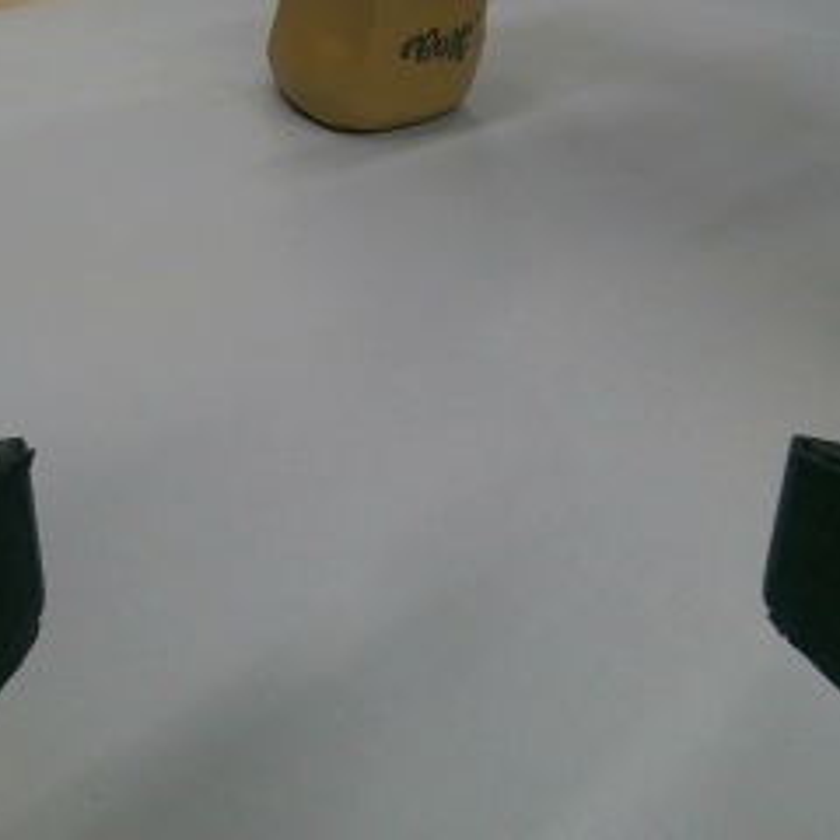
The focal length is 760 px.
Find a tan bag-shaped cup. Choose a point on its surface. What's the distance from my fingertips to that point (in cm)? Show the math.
Where the fingertips would meet: pixel (387, 470), depth ≈ 11.4 cm
Tan bag-shaped cup: pixel (369, 57), depth ≈ 27.2 cm
Forward = object depth - fingertip depth = 27.2 - 11.4 = 15.8 cm
Right of the fingertips ≈ 0.7 cm
Down from the fingertips ≈ -13.8 cm
Distance = √(forward² + right² + down²) = √(15.8² + 0.7² + (-13.8)²) = 21.0 cm
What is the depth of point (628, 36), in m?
0.404
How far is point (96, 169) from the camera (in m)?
0.260
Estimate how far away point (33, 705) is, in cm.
13.4
